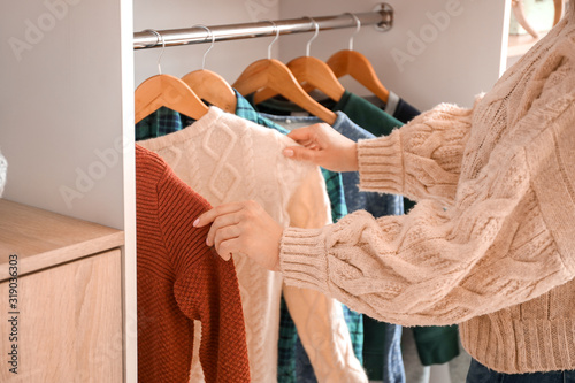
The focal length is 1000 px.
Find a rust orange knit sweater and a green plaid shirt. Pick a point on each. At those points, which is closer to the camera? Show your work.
Rust orange knit sweater: at (182, 285), depth: about 181.8 cm
Green plaid shirt: at (284, 313), depth: about 219.6 cm
Comparison: 181.8 < 219.6
Answer: rust orange knit sweater
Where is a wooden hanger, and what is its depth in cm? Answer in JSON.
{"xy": [280, 84], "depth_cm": 232.8}
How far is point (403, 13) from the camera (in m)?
2.614
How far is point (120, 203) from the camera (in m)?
1.657
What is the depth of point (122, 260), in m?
1.673
